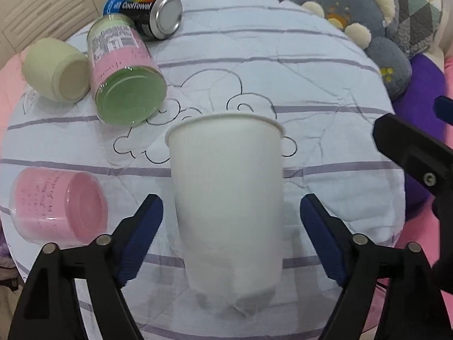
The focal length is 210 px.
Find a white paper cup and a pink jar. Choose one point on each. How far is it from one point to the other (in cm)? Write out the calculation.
White paper cup: pixel (226, 158), depth ≈ 9.5 cm
Pink jar: pixel (60, 207), depth ≈ 9.8 cm
Gap across the image ≈ 11.2 cm
Depth gap = 9.8 - 9.5 = 0.3 cm
Distance = √(gap across the image² + depth gap²) = √(11.2² + 0.3²) = 11.2 cm
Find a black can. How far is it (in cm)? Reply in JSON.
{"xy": [155, 15], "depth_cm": 20.9}
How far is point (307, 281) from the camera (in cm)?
11.3
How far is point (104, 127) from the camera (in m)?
0.187
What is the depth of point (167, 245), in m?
0.133
